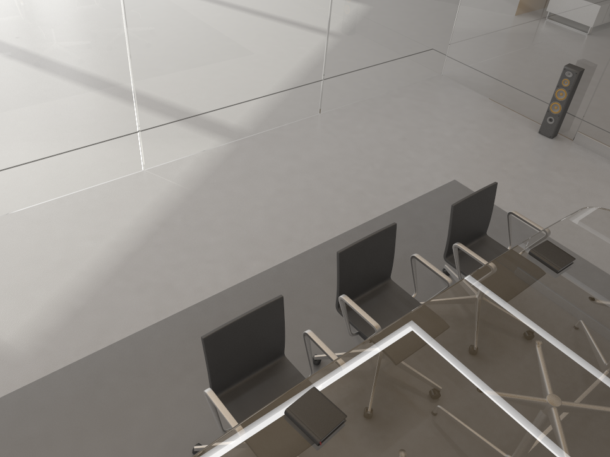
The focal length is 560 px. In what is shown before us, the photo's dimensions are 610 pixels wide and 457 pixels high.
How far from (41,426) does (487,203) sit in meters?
2.76

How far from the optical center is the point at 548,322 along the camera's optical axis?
2644 mm

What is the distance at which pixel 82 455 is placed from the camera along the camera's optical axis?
8.90 ft

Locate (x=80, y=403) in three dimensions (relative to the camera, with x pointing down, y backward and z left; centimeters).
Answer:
(92, -292, 117)

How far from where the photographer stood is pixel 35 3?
3399 millimetres

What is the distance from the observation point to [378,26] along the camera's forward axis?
213 inches

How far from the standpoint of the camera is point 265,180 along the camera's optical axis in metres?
4.62

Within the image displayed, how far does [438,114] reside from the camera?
5.75m

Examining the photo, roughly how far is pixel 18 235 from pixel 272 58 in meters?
2.45

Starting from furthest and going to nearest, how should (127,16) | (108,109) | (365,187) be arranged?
(365,187) > (108,109) > (127,16)

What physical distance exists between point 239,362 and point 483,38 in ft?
15.8

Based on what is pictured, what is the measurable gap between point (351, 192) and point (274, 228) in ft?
2.64

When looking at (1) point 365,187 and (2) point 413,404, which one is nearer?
(2) point 413,404

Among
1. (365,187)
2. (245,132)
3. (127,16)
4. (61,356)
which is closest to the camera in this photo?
(61,356)

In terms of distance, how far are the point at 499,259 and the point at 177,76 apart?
276 centimetres

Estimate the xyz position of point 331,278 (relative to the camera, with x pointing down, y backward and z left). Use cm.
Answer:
(34, -379, -18)

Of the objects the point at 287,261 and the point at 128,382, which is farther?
the point at 287,261

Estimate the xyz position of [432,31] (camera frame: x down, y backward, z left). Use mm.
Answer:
(-2103, -5988, -1367)

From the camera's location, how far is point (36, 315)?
336 cm

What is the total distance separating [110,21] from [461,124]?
3453 millimetres

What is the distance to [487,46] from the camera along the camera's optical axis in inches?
233

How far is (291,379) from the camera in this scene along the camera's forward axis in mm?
2639

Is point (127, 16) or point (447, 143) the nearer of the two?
point (127, 16)
